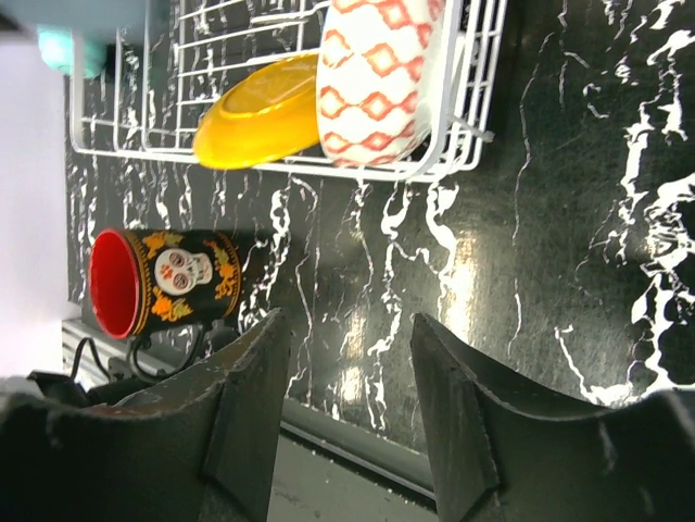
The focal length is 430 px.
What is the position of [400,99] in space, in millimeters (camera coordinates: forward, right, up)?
(202, 23, 79)

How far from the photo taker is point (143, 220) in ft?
1.88

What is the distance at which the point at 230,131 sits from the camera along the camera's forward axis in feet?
0.88

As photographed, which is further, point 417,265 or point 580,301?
point 417,265

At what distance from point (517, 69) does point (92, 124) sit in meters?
0.64

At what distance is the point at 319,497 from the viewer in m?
0.40

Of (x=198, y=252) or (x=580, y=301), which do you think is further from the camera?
(x=198, y=252)

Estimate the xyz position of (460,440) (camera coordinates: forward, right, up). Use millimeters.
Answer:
(79, 20, -33)

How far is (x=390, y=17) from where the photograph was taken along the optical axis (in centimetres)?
18.9

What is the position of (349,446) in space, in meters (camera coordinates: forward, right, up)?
(0.383, -0.003, -0.163)

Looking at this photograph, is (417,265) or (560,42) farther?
(417,265)

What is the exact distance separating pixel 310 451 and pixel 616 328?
289mm

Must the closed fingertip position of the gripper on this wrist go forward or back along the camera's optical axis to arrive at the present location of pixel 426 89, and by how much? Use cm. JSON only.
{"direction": "forward", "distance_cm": 5.7}

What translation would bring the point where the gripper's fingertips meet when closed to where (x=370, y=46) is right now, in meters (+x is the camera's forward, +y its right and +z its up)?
(0.042, 0.010, 0.118)

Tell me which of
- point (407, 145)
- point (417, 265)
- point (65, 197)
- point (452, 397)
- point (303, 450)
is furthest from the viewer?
point (65, 197)

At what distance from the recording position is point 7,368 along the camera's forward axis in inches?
28.43

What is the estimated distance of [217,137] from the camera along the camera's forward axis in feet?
0.90

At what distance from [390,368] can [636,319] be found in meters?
0.18

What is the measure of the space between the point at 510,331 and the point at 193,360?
0.36m

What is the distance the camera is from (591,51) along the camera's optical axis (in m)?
0.25

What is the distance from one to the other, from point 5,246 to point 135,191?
0.30 meters

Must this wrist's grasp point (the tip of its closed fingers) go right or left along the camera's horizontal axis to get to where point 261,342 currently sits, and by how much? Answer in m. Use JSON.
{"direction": "left", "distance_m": 0.022}

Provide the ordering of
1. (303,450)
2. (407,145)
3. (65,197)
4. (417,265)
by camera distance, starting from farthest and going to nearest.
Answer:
1. (65,197)
2. (303,450)
3. (417,265)
4. (407,145)

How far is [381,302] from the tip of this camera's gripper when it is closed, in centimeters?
20.1

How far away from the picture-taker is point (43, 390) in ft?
1.52

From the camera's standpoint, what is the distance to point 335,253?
375 millimetres

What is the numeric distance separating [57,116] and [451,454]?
2.850ft
